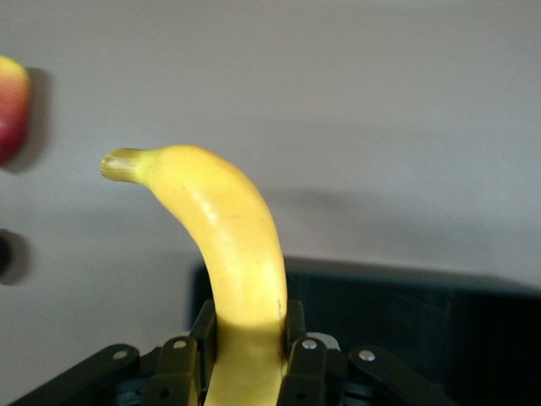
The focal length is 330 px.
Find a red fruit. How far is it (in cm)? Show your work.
Location: (13, 75)
Edges: (15, 61), (15, 155)
Size in pixels = 155 - 61 = 94 px
True size ≈ 9.7 cm
Distance from the camera = focal length · true size / size in pixels = 330 · 9.7 / 94 = 34.1 cm
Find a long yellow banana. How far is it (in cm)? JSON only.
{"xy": [221, 207], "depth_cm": 14.3}
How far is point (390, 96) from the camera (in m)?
0.350
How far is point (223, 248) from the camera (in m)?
0.142
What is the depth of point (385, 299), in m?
0.355
